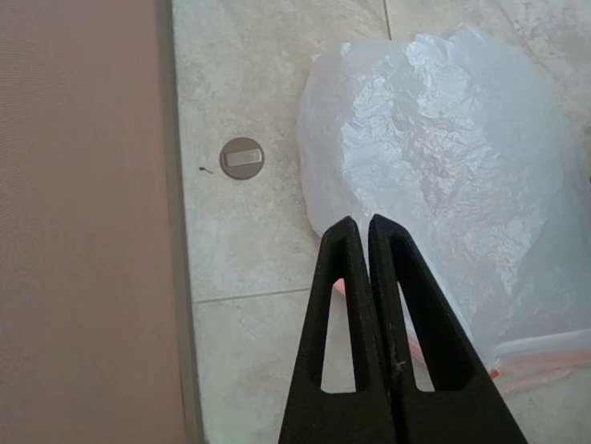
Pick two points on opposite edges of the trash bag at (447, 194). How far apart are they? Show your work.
Actual size ~ 41.9 cm
Endpoints: (401, 42), (508, 389)
Size in pixels = sqrt((508 - 401)**2 + (389 - 42)**2) = 363 px
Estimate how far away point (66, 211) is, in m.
0.378
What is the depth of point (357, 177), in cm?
53.0
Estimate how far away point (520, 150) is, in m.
0.557
